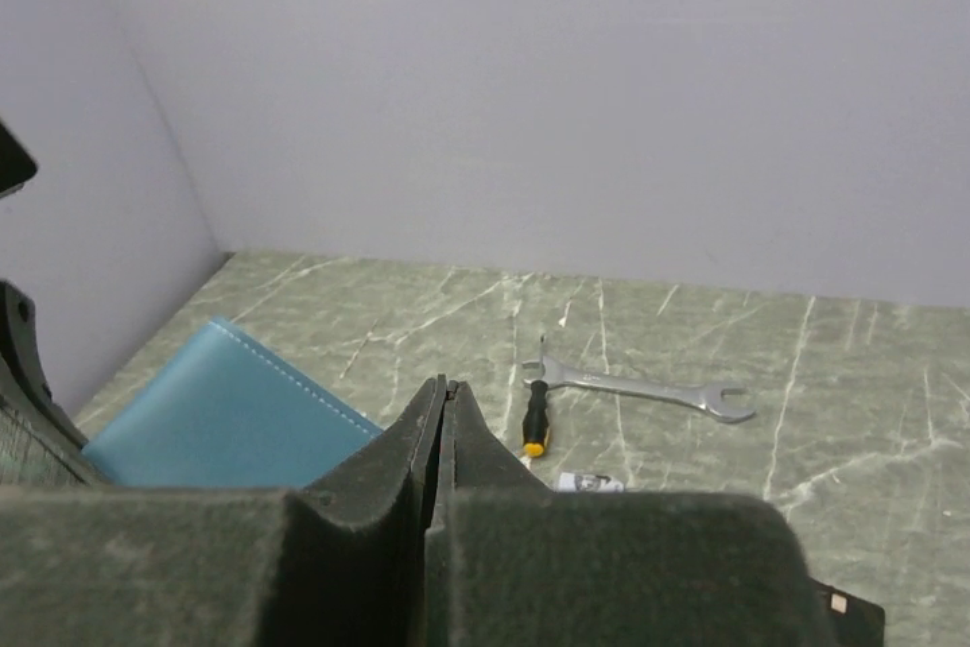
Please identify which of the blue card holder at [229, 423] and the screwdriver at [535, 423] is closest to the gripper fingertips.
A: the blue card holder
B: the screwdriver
A
